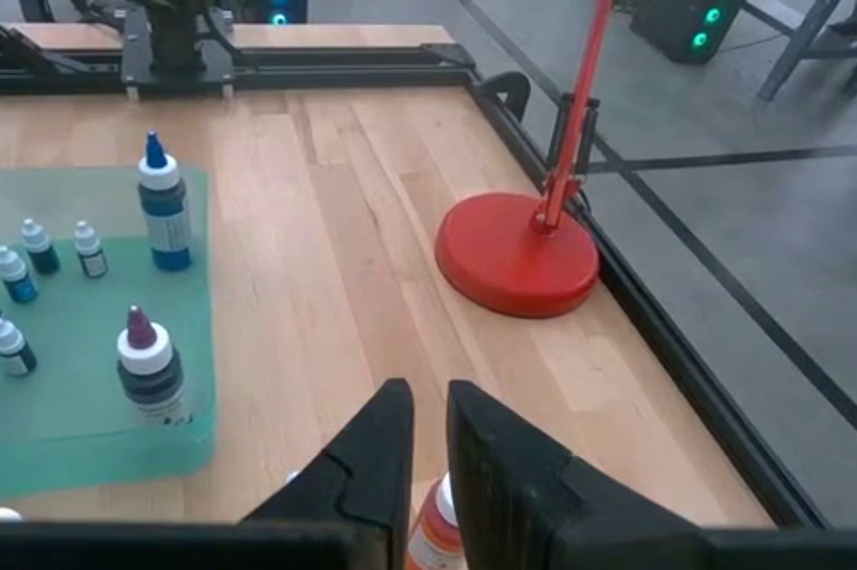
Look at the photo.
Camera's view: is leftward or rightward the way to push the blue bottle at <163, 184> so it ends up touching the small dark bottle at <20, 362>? Leftward
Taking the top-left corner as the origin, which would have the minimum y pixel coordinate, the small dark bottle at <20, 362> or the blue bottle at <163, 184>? The blue bottle
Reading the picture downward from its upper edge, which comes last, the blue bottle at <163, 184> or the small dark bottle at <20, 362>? The small dark bottle
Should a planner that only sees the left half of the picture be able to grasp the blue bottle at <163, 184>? Yes
